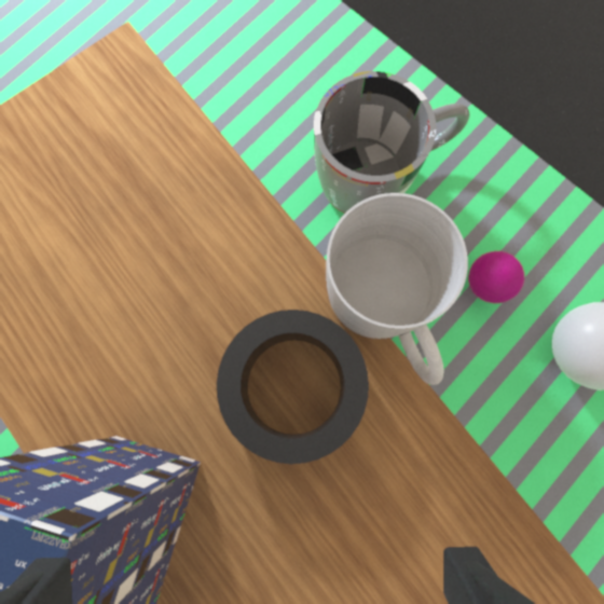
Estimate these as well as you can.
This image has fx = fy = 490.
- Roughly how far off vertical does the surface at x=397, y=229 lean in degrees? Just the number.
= 4
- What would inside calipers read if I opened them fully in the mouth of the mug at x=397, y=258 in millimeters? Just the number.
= 91
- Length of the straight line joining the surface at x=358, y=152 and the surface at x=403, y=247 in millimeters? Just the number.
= 96
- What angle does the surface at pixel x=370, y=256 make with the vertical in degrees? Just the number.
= 90
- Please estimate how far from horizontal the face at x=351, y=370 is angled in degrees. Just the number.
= 0
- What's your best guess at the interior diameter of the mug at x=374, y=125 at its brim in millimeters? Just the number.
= 79
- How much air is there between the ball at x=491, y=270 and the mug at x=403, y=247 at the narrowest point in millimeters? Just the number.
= 27
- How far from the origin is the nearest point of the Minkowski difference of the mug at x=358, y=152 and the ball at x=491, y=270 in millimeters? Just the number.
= 80
